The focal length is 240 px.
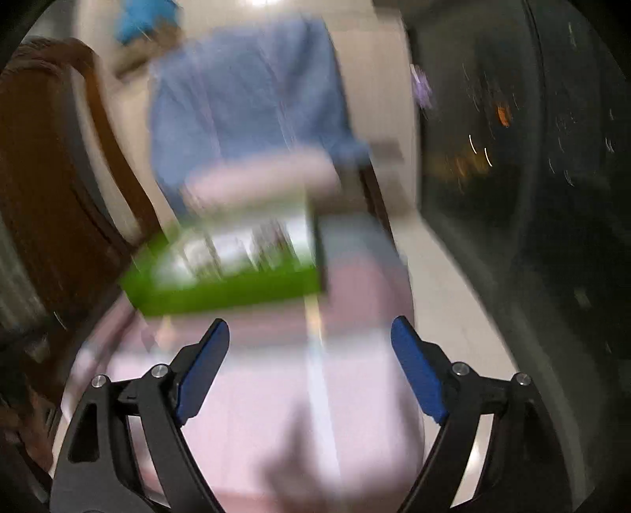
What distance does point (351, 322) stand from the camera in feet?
0.799

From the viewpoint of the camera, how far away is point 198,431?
0.533ft

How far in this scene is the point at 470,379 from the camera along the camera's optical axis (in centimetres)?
6.2

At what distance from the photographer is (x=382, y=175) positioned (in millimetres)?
1142

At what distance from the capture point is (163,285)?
0.857 ft

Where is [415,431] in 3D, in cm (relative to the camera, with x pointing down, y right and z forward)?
(14.3, 8.5, 14.6)

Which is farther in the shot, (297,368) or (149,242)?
(149,242)

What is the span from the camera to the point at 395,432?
0.470 ft

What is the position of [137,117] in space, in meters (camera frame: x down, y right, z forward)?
(-0.772, -0.967, 0.912)

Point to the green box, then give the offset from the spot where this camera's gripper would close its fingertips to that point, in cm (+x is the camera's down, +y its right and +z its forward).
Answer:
(224, 291), offset (0.4, -10.3, 13.8)

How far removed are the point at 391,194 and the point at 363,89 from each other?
1.840 feet

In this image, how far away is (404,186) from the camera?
1.173 m

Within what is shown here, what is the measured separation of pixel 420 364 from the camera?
8.0 centimetres

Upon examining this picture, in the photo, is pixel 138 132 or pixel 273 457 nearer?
pixel 273 457

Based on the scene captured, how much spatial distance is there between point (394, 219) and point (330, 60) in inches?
34.99

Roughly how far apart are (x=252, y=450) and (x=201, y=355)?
0.136 metres

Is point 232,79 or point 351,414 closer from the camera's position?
point 351,414

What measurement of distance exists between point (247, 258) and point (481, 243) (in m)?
0.780
